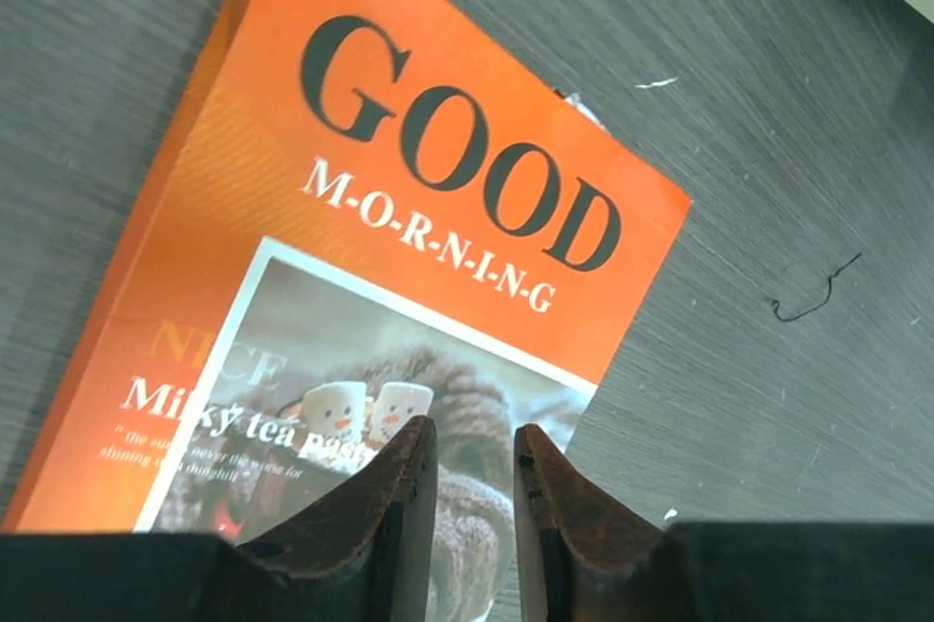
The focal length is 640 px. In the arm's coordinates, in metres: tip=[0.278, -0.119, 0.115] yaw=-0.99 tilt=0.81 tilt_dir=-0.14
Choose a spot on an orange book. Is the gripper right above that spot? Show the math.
Orange book: pixel (402, 231)
Going straight down, the gripper lands at: (350, 359)
Offset right in the picture ~ 0.019 m
Offset up in the picture ~ 0.040 m
Picture right, in the arm's axes = (cos(yaw), sin(yaw)) = (cos(-0.99), sin(-0.99)) = (0.549, -0.836)
Picture up, in the arm's axes = (-sin(yaw), cos(yaw)) = (0.836, 0.549)
Move = offset right * picture right + offset up * picture up = 0.019 * (0.549, -0.836) + 0.040 * (0.836, 0.549) = (0.044, 0.006) m
New position = tip + move = (0.278, -0.119) + (0.044, 0.006) = (0.322, -0.113) m
Length of the move = sqrt(0.044**2 + 0.006**2) = 0.044 m
Lined up (within 0.02 m)? 0.044 >= 0.02, so no
